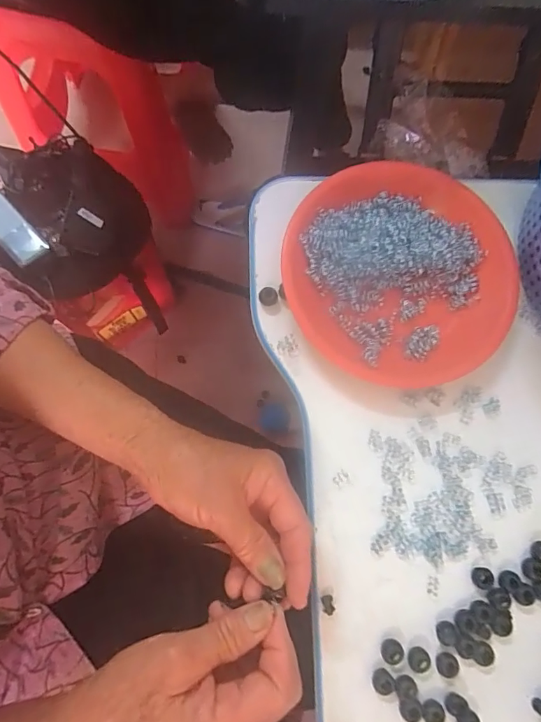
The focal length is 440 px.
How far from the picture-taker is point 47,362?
12.52 inches

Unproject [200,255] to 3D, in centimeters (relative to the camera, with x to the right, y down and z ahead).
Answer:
(-16.9, -25.5, 106.7)

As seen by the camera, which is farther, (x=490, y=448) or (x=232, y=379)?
(x=232, y=379)

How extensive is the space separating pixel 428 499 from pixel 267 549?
0.145 meters

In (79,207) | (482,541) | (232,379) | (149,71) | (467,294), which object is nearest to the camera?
(482,541)

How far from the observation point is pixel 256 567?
280 millimetres

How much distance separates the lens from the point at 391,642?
0.324 metres

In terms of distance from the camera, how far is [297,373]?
370 mm

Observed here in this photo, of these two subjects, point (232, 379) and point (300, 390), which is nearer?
point (300, 390)

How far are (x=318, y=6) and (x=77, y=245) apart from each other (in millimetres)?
451

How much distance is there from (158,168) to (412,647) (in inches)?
36.42

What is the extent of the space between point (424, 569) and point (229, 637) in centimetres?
16.1

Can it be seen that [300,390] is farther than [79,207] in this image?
No

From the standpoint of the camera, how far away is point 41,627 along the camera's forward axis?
0.349 metres

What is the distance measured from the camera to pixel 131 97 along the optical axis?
0.814 meters

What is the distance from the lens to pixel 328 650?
322 millimetres

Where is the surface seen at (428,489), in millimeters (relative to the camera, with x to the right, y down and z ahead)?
(126, 102, 352)

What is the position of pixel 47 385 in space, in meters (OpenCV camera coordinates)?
(-0.157, 0.017, 0.314)

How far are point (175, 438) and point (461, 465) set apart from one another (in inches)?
9.01

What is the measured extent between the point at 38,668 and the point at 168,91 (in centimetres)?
86.4

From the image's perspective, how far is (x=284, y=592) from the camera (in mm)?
279

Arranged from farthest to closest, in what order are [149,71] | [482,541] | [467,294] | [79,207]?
[149,71], [79,207], [467,294], [482,541]

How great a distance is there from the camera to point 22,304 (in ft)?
1.085
